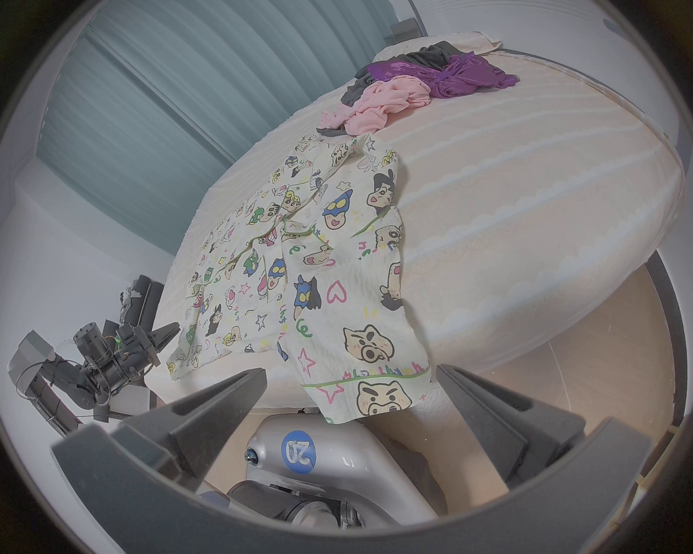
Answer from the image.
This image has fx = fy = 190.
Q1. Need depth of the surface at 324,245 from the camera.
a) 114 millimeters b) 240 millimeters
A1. b

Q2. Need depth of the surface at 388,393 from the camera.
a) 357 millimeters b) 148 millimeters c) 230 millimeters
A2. b

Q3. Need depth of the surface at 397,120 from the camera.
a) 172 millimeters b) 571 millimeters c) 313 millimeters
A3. c

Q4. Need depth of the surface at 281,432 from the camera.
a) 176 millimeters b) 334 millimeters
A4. b

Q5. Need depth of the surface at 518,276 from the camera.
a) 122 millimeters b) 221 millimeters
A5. a

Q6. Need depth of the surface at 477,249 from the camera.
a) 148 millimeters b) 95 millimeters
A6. a

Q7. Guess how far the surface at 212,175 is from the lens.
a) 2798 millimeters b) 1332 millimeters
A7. b

